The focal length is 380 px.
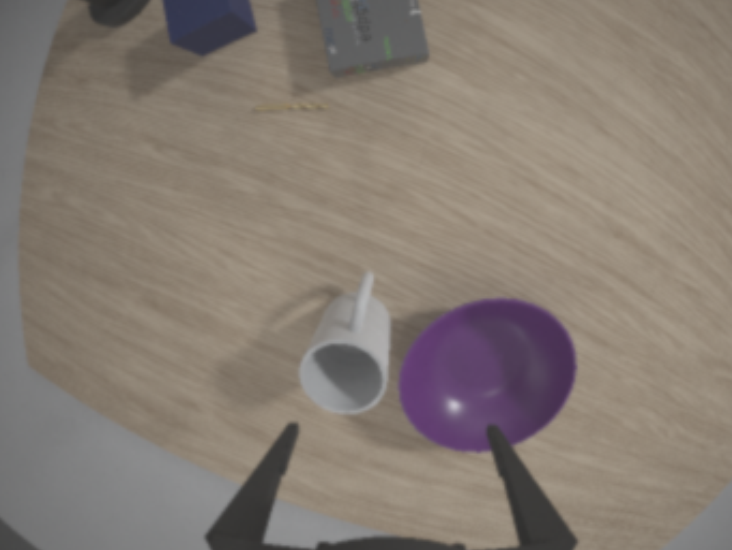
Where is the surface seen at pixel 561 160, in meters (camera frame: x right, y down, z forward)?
(0.175, -0.110, 0.301)

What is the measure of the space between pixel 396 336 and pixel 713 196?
39.6 cm

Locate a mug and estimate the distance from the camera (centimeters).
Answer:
(346,366), 34.7 centimeters

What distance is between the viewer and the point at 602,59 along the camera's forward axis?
266mm

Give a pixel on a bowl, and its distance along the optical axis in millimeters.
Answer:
[488, 374], 367 millimeters

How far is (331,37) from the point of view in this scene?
0.867ft

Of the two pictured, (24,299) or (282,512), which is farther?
(282,512)

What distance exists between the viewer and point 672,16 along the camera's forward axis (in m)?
0.234

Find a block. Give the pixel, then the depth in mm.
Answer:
(207,9), 235 mm

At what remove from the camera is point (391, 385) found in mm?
385

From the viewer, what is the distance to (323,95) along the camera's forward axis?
1.005 feet

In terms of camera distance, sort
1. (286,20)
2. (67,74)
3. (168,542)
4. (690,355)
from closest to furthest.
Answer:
1. (286,20)
2. (67,74)
3. (690,355)
4. (168,542)

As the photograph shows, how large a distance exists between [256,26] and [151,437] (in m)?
0.532

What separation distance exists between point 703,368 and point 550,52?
0.432m

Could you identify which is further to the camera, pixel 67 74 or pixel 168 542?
pixel 168 542

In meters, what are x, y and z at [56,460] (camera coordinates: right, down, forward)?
(-1.849, 0.997, 1.482)

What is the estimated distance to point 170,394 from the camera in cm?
42.1

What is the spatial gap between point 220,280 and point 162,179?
0.123 metres

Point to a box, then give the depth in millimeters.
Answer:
(370, 16), 256 millimeters

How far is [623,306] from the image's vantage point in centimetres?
33.4

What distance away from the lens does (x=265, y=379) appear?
398 mm
